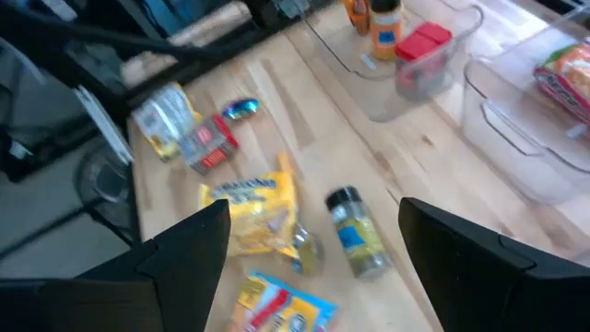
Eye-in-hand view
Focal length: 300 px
Which has fewer pixel columns between it and the image's right edge: the yellow pack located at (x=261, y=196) or the spice jar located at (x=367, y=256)?
the spice jar
After turning the printed photo 180 degrees, which side of the yellow pack is the spice jar on, right or left?
left
